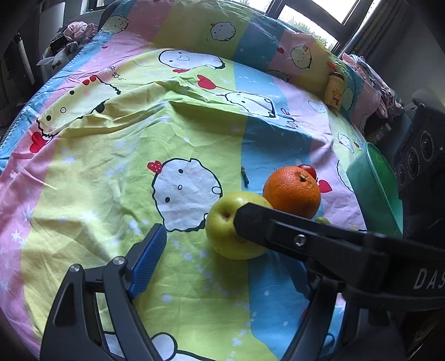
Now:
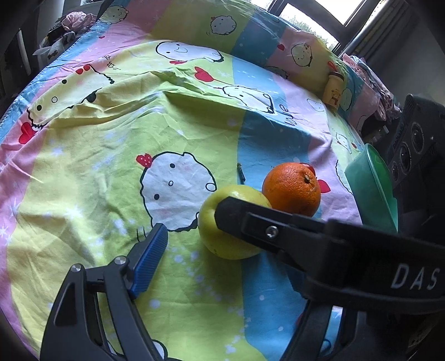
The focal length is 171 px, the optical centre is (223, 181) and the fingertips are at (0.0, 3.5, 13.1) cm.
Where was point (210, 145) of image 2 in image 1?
[215, 151]
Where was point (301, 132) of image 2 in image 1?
[302, 134]
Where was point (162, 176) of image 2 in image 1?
[171, 181]
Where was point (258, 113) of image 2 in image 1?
[259, 118]
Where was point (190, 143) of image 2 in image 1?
[196, 150]
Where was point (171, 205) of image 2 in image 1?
[181, 207]
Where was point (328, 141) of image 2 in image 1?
[329, 142]
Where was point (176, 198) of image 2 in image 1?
[184, 201]
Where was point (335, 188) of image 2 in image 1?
[337, 188]
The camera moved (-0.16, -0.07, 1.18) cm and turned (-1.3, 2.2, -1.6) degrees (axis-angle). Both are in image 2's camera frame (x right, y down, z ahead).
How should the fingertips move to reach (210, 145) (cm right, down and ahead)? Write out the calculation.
In image 1: (215, 151)
Lens distortion: small
Without the rotation = (215, 151) rotated by (1.3, -2.2, 1.6) degrees = (209, 147)
Shift in y = 147 - 145 = 2 px, too small to triangulate
Depth ≈ 18.0 cm
Right of the camera = (x - centre x) * depth / focal length = (210 - 223) * 18.0 / 171 = -1.4 cm
Down from the camera = (y - centre y) * depth / focal length = (145 - 181) * 18.0 / 171 = -3.8 cm
Offset = (right, down, depth) - fingertips = (-1.4, -3.8, 18.0) - (0.0, 3.5, 13.1) = (-1.4, -7.3, 4.9) cm
Between the fingers? no
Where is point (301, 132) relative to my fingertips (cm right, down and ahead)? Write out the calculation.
In image 1: (302, 134)
Lens distortion: too large to triangulate
Depth ≈ 23.3 cm
Right of the camera ≈ 11.9 cm
Down from the camera ≈ -7.5 cm
Offset = (right, down, depth) - fingertips = (11.9, -7.5, 23.3) - (0.0, 3.5, 13.1) = (11.9, -11.0, 10.2) cm
Between the fingers? no
